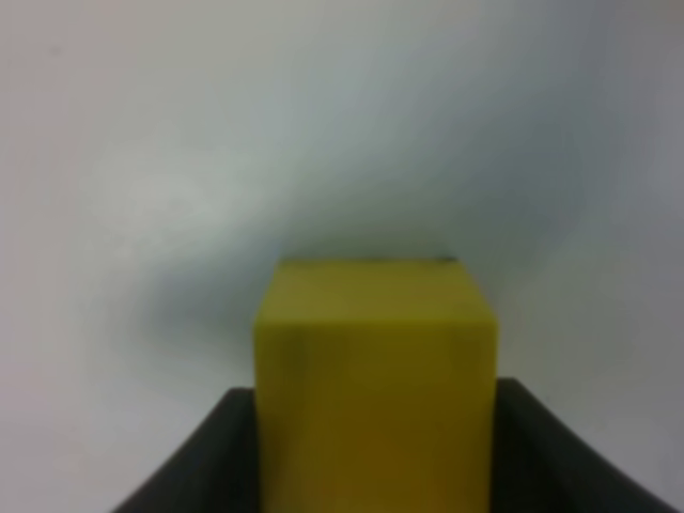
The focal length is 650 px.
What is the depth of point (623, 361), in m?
0.148
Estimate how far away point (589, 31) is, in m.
0.133
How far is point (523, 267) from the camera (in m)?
0.143
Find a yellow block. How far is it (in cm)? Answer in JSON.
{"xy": [376, 352], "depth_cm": 11.4}
